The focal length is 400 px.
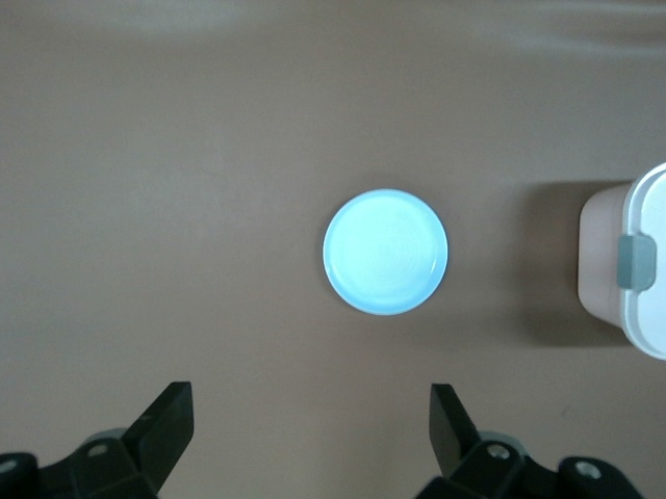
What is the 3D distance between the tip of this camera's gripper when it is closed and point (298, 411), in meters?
0.508

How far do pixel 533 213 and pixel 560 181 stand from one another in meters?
0.064

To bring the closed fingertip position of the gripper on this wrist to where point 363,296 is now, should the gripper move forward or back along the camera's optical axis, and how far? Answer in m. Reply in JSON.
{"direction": "forward", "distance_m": 0.454}

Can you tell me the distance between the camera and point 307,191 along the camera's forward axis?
2.010 feet

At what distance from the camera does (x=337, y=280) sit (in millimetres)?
612

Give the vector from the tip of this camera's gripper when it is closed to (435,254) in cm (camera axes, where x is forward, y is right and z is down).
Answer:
(44.6, 16.0, -6.2)

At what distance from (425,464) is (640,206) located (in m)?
0.480

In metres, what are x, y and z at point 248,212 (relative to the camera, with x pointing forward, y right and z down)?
(0.614, -0.134, -0.063)

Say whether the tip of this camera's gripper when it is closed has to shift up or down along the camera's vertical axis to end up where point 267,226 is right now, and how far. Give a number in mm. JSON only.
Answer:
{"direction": "up", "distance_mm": 105}

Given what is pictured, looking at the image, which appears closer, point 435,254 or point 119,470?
point 119,470

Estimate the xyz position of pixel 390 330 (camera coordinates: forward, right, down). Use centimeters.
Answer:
(62.7, 8.5, 11.8)

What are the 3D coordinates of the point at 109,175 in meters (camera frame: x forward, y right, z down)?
(0.608, -0.344, -0.120)

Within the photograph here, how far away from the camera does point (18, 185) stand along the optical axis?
608 millimetres

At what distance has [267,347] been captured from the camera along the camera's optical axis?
627 mm

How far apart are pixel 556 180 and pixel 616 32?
235mm

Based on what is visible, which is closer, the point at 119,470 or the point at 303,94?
the point at 119,470

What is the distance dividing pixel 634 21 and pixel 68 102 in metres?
0.857

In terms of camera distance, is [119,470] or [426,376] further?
[426,376]

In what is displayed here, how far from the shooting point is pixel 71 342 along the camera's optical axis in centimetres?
62.4

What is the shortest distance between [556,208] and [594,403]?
1.047 feet

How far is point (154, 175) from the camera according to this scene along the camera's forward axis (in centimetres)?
60.9

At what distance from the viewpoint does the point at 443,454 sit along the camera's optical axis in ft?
0.436

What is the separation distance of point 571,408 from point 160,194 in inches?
28.57

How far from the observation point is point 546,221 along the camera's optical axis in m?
0.619

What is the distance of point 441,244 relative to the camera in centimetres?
60.4
